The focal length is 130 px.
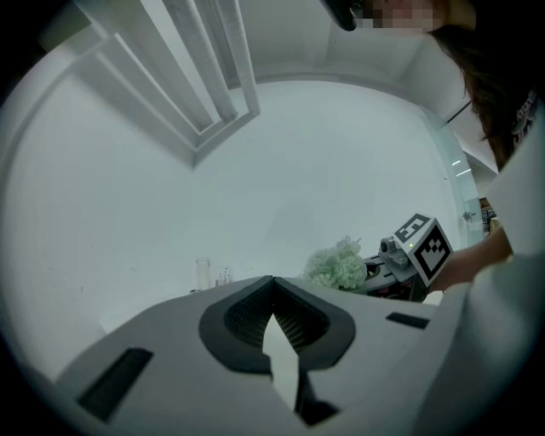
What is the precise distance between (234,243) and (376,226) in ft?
2.811

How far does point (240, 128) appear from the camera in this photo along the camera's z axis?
83.2cm

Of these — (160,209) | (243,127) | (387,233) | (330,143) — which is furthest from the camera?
(243,127)

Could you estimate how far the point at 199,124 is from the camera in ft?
2.744

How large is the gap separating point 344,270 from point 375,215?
2.418 ft

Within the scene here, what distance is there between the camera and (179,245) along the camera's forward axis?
651mm

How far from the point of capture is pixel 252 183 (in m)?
0.758

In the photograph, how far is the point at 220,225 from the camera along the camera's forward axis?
0.739 meters

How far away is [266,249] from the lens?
69.7 centimetres

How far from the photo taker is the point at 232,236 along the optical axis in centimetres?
72.4

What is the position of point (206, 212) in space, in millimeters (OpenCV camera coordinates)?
(-421, -24, 759)

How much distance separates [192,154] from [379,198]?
4.369 feet

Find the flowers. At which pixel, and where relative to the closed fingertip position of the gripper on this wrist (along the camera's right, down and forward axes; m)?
(336, 265), offset (0.083, 0.017, 0.056)

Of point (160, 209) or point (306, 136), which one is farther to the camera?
point (306, 136)

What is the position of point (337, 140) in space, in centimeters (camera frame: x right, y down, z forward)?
(44.0, -51.6, 75.1)

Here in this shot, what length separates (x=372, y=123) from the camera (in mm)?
753

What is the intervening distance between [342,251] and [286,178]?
2.081ft

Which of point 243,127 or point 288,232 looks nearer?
point 288,232
